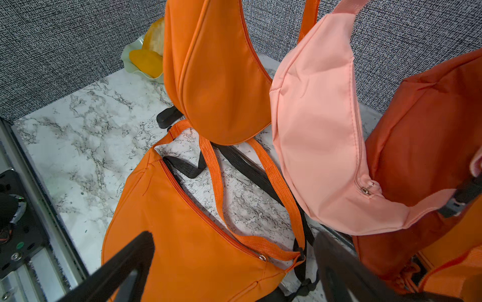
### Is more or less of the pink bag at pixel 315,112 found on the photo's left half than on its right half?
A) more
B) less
B)

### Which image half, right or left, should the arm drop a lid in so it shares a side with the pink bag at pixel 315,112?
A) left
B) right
B)

